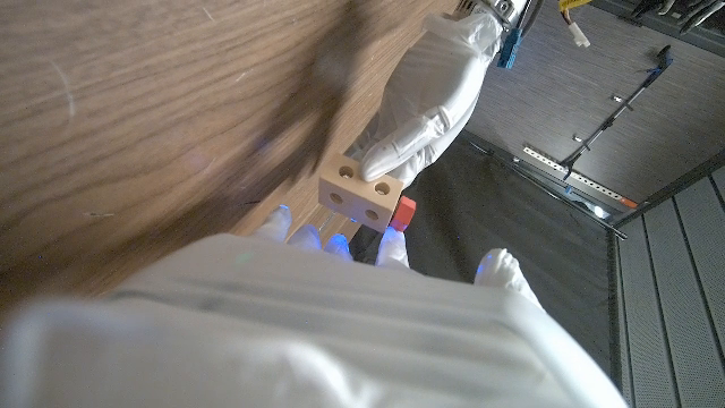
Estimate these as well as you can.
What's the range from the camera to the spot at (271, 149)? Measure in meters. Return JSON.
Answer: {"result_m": 0.228}
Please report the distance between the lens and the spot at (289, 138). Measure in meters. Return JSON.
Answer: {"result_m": 0.244}
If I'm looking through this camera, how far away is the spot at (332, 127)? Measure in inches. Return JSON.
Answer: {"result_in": 12.3}
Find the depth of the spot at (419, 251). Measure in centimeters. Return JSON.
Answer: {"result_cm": 77.9}
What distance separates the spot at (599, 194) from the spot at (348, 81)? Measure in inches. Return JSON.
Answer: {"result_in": 97.8}
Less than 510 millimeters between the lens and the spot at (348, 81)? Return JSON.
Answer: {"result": true}
